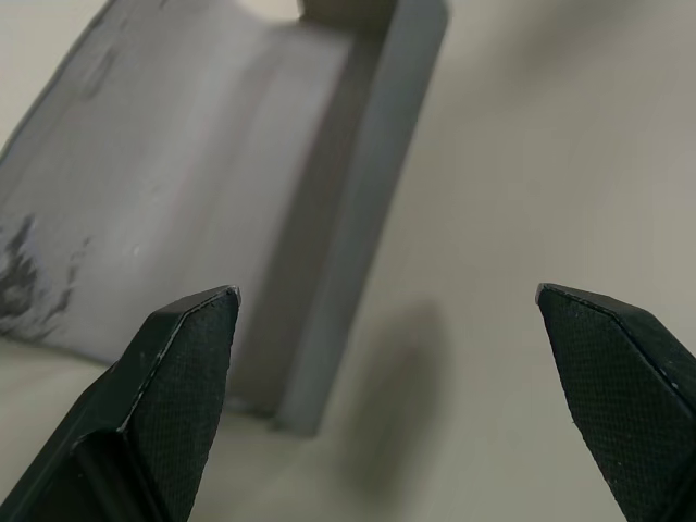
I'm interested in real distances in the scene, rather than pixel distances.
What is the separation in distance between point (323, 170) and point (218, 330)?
0.096 metres

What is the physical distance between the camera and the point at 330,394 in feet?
0.431

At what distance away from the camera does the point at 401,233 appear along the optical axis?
151 mm

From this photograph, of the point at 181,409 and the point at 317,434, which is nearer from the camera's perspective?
the point at 181,409

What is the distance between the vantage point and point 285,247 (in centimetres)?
15.6

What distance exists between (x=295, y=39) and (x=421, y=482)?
0.611 feet

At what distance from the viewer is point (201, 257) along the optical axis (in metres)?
0.161

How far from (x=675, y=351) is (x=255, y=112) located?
0.553 ft

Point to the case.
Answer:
[21,276]

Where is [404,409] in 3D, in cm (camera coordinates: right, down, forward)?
(1.6, 4.4, 12.9)

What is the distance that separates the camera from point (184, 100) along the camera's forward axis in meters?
0.187

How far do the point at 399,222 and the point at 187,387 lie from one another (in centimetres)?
10.0

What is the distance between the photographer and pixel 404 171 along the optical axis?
0.162 m

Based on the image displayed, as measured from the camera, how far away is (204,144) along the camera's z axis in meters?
0.180

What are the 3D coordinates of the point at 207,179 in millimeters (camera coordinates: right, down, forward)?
(-58, -34, 174)

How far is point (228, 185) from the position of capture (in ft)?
0.564

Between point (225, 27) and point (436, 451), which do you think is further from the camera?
point (225, 27)

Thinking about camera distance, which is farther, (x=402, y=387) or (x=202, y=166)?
(x=202, y=166)
